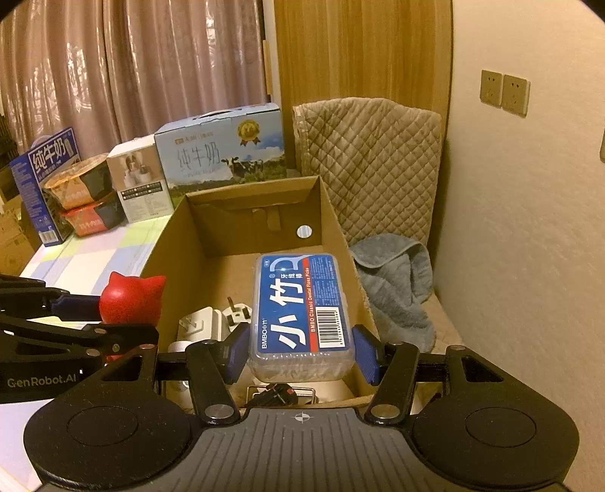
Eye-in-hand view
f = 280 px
In the image, is the dental floss pick box seen at 300,302 down or up with respect to the quilted chair cover seen at 370,159?
down
Looking at this image, is the cat figurine placed to the right or the left of the quilted chair cover seen at 370,159?
left
Someone wants to drag the dental floss pick box seen at 300,302 to the grey towel seen at 397,276. Do they drag it right or left in the picture?
right
How does the dental floss pick box seen at 300,302 compare with the blue milk carton seen at 223,151 in distance from the camera? Answer farther or closer.
closer
